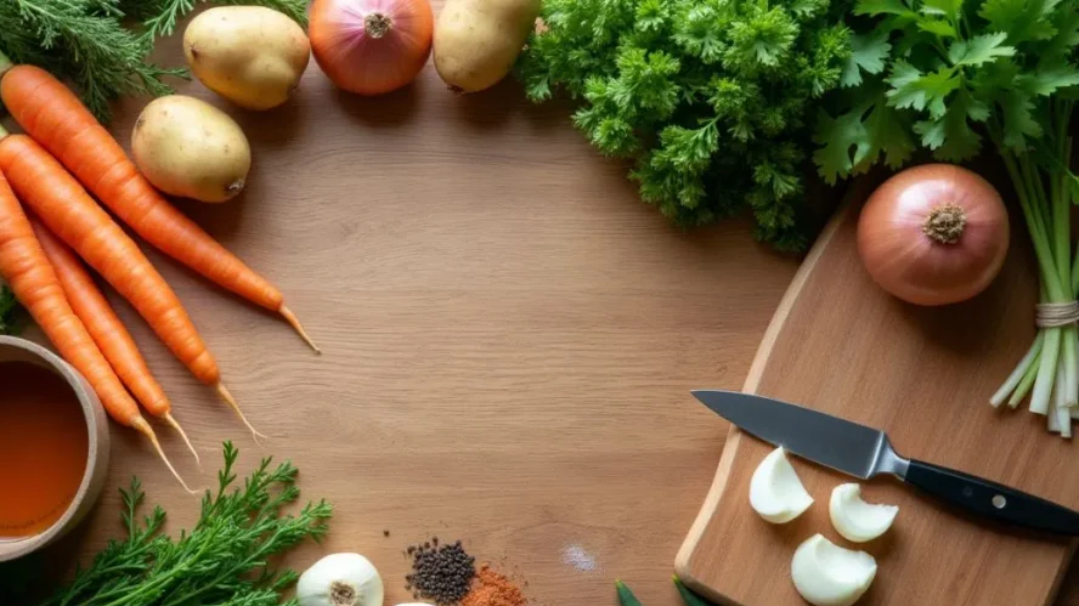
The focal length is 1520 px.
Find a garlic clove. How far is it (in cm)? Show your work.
Position in the image: (830, 572)
Opposite edges: (790, 562), (870, 583)
Size in the image = √((870 − 790)² + (583 − 562)²) = 83 px
True size ≈ 4.0 cm
Depth = focal length × true size / size in the image = 1520 × 4.0 / 83 = 73.3 cm
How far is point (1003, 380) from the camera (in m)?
0.75
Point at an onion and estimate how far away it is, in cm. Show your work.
Position in the image: (933, 234)
Opposite edges: (859, 245), (1009, 224)
Size in the image = √((1009 − 859)² + (245 − 224)²) = 151 px
True size ≈ 7.2 cm
Depth = focal length × true size / size in the image = 1520 × 7.2 / 151 = 72.5 cm
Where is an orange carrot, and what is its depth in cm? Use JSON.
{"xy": [24, 262], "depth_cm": 75.3}
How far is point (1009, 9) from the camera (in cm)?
68.9
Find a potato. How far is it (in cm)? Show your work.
Position in the image: (191, 149)
Opposite edges: (137, 118), (244, 181)
Size in the image = √((244 − 137)² + (181 − 118)²) = 124 px
True size ≈ 6.1 cm
Depth = focal length × true size / size in the image = 1520 × 6.1 / 124 = 74.8 cm
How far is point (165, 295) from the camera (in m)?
0.77
